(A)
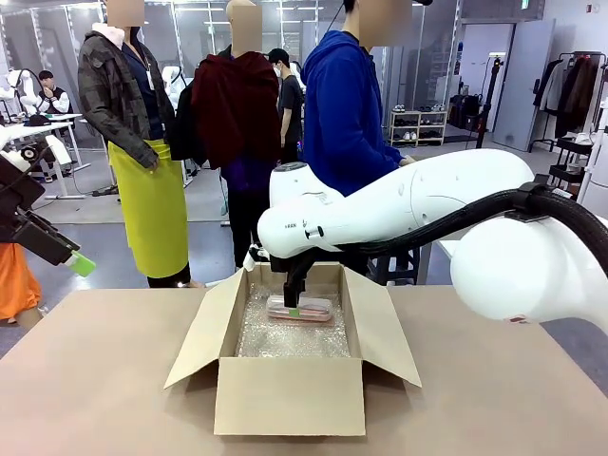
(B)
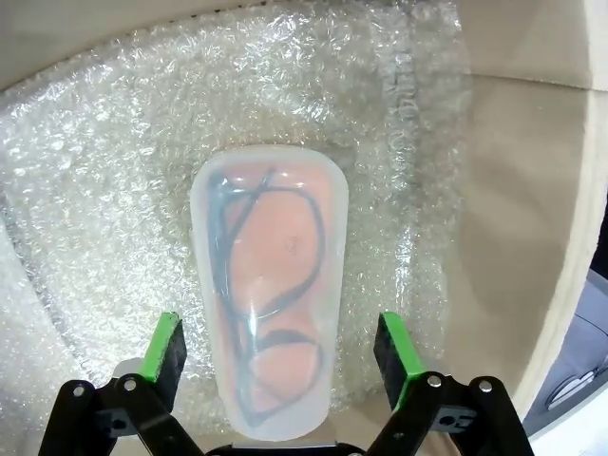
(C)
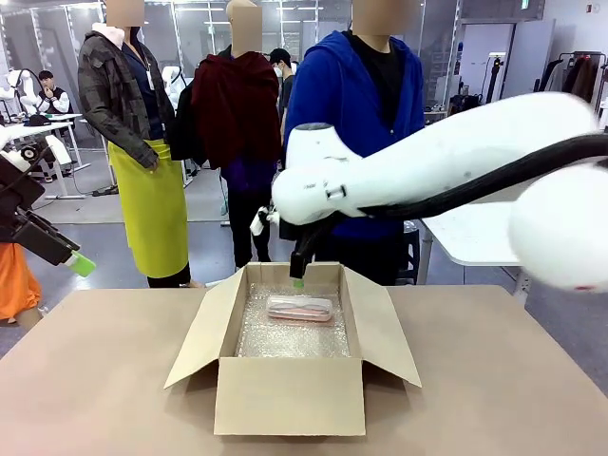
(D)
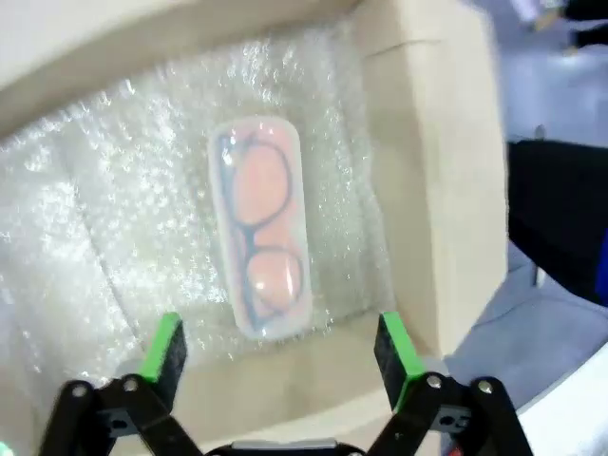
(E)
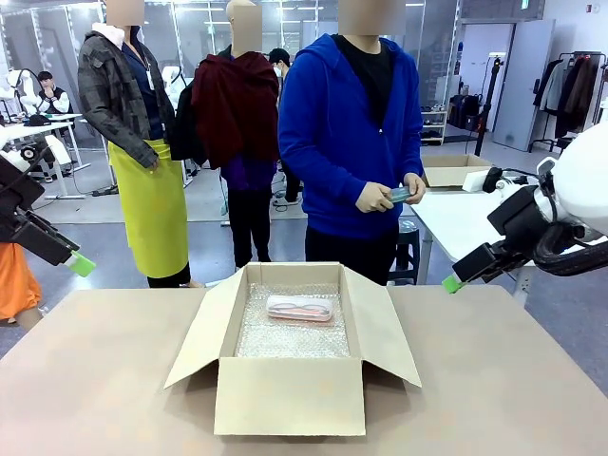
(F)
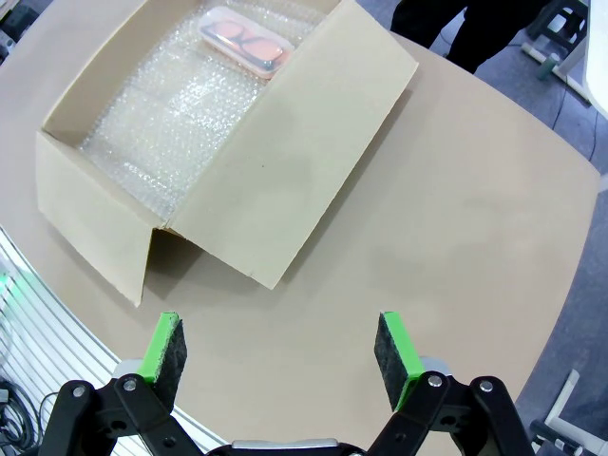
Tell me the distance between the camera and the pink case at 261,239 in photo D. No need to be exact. It's 23 centimeters away.
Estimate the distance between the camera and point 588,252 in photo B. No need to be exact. That's 9 centimeters.
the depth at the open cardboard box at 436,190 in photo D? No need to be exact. About 18 centimeters from the camera.
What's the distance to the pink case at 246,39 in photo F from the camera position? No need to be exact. It's 42 centimeters away.
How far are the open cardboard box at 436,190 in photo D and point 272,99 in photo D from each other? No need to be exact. Straight line: 12 centimeters.
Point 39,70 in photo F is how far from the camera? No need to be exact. Roughly 49 centimeters.
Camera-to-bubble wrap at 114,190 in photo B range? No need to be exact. I'd say 13 centimeters.
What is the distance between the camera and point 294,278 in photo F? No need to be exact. Roughly 39 centimeters from the viewpoint.
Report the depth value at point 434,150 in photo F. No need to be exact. About 41 centimeters from the camera.
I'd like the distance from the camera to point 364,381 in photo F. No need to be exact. Point 364,381 in photo F sits about 37 centimeters away.
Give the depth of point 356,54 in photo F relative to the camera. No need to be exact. It's roughly 36 centimeters from the lens.
